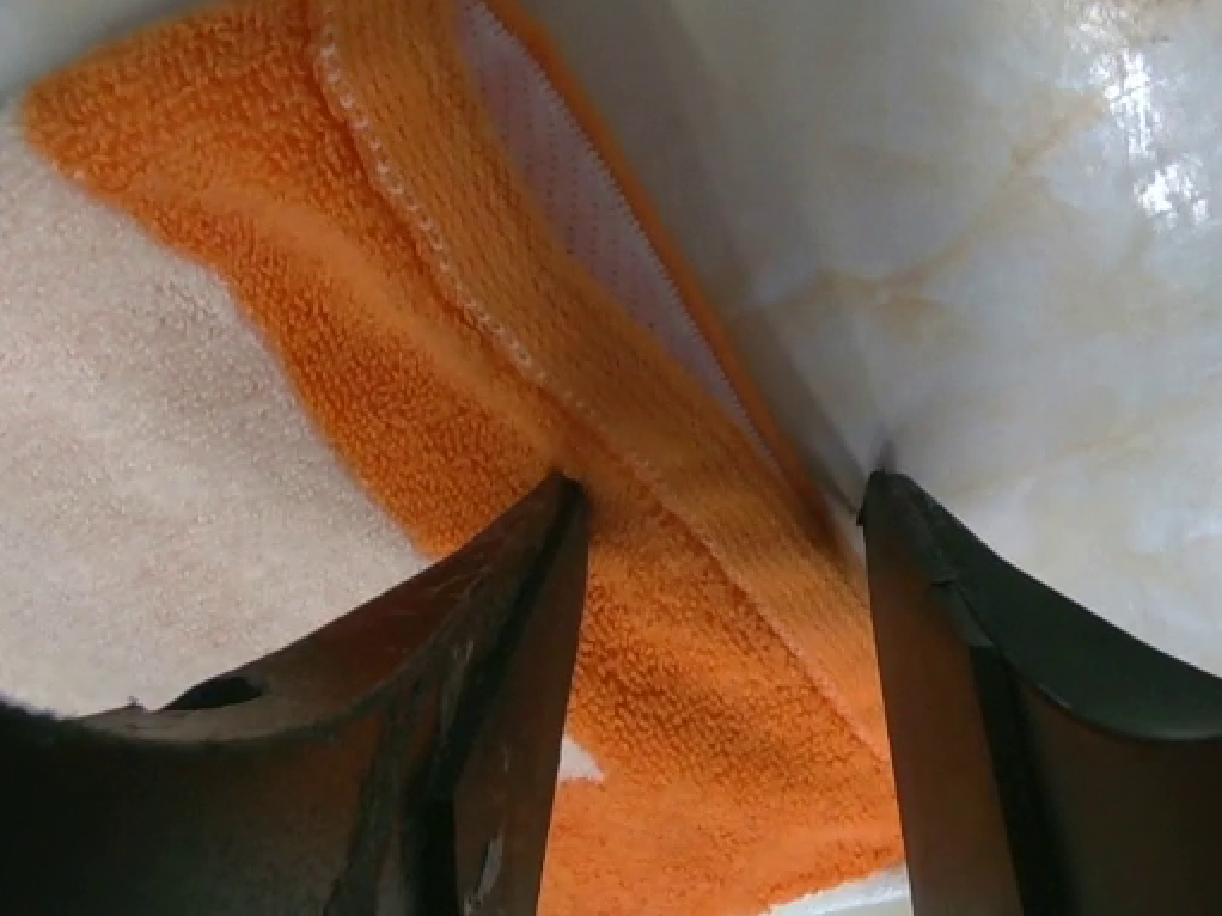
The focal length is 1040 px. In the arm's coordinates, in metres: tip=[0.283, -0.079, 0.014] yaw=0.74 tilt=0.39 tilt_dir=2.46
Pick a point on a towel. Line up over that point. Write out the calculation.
Towel: at (190, 347)
Going straight down, the gripper lands at: (731, 491)
Offset right in the image: about -0.071 m
Offset up in the image: about 0.024 m
Image right, in the arm's axes = (cos(yaw), sin(yaw)) = (cos(0.74), sin(0.74)) = (0.738, 0.674)
Image up, in the arm's axes = (-sin(yaw), cos(yaw)) = (-0.674, 0.738)
Move = offset right * image right + offset up * image up = -0.071 * (0.738, 0.674) + 0.024 * (-0.674, 0.738) = (-0.069, -0.030) m
Goal = tip + move = (0.283, -0.079) + (-0.069, -0.030) = (0.214, -0.109) m
Length of the move = sqrt((-0.069)^2 + (-0.030)^2) = 0.075 m
Lined up already (within 0.02 m)? 0.075 >= 0.02, so no
